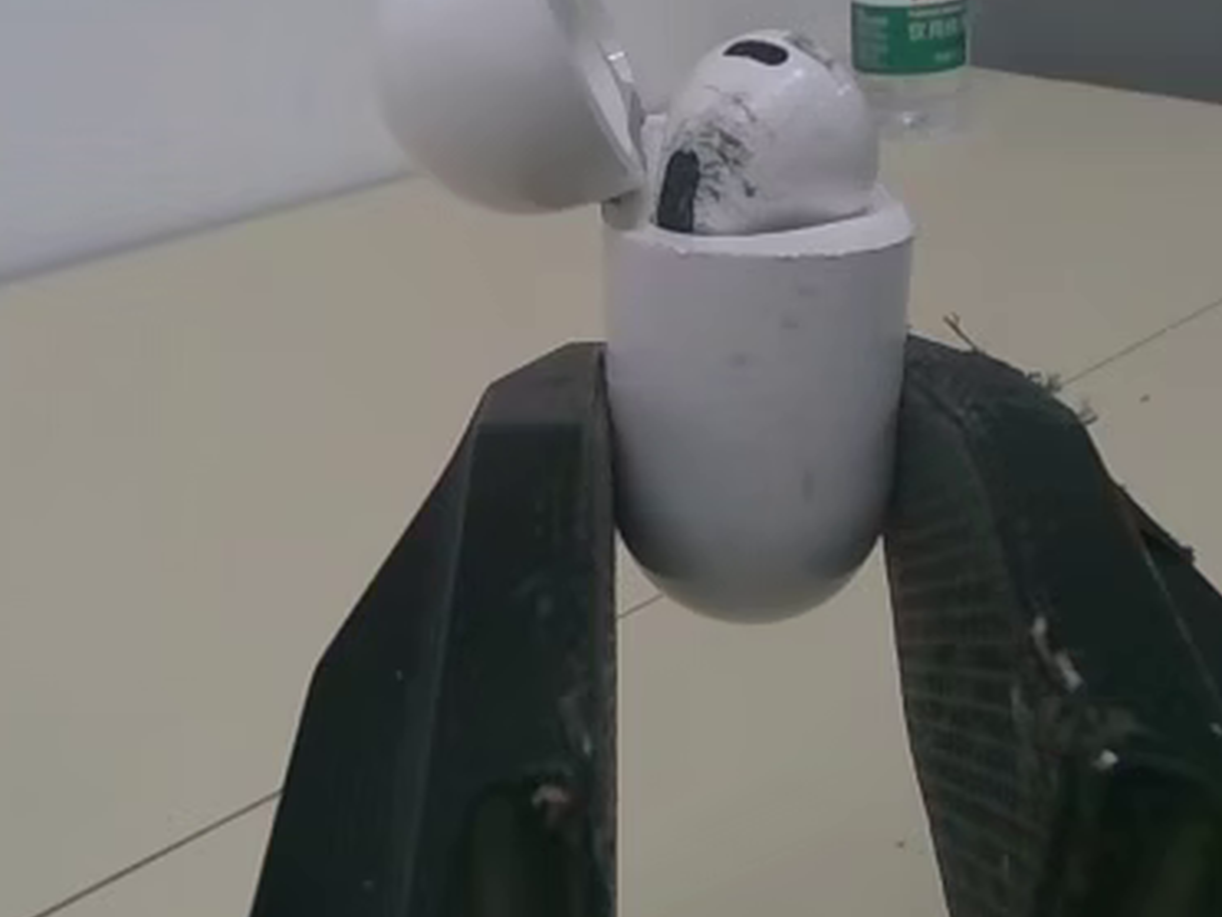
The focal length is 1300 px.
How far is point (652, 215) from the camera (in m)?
0.081
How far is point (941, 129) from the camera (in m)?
0.706
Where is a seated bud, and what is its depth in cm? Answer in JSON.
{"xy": [760, 133], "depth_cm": 8.0}
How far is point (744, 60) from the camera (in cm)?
8.3
